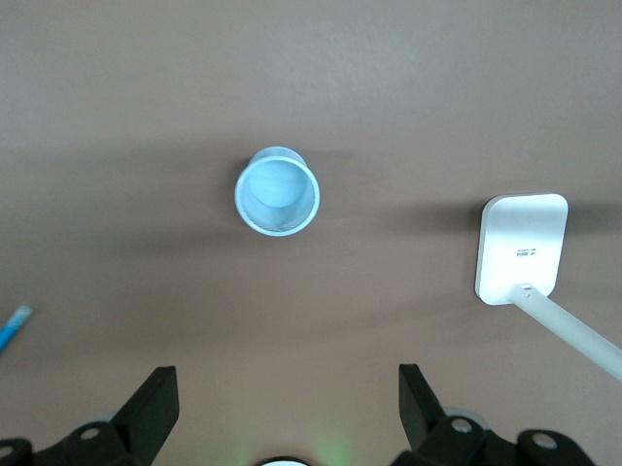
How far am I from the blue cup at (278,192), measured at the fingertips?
13.8 inches
